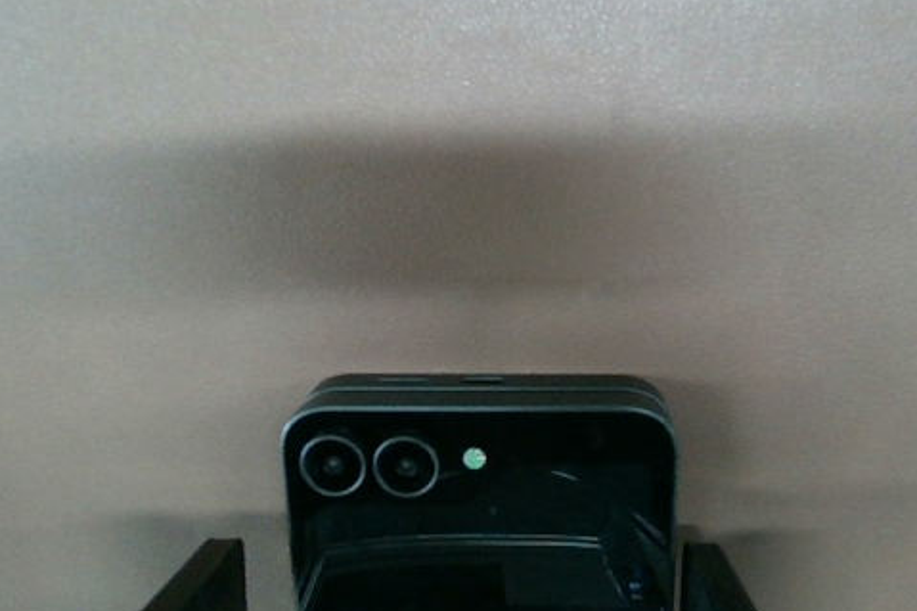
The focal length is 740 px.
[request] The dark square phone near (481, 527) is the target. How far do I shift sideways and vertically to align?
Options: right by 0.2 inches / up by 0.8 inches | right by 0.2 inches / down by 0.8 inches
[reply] right by 0.2 inches / up by 0.8 inches
